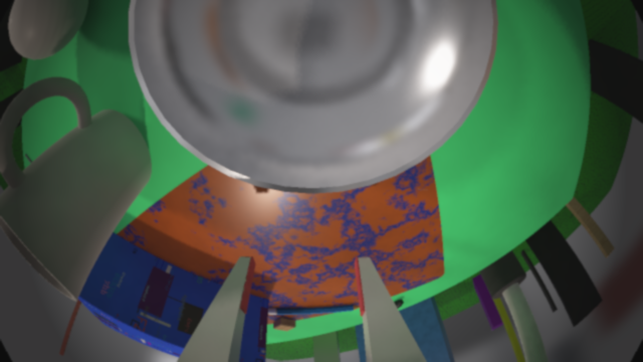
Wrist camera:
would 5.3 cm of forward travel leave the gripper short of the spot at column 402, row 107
No.
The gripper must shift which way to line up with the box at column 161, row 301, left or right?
left
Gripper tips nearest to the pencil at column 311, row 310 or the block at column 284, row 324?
pencil
